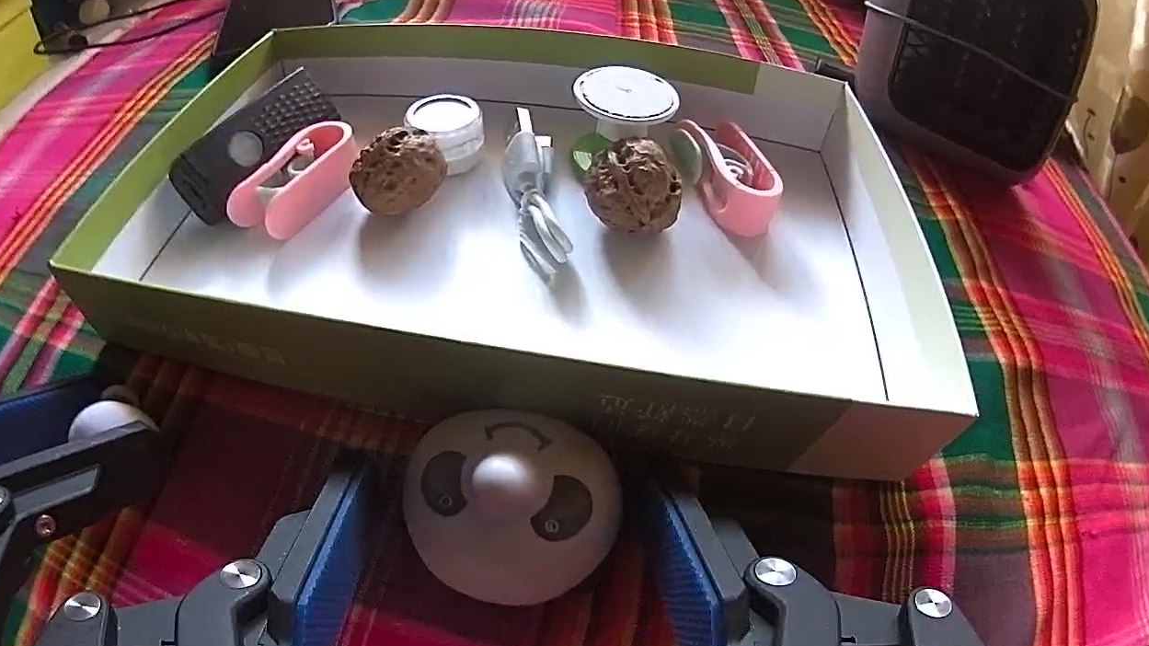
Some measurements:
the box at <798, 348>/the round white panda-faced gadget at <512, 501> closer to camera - The round white panda-faced gadget.
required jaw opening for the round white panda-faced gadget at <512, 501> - 0.044 meters.
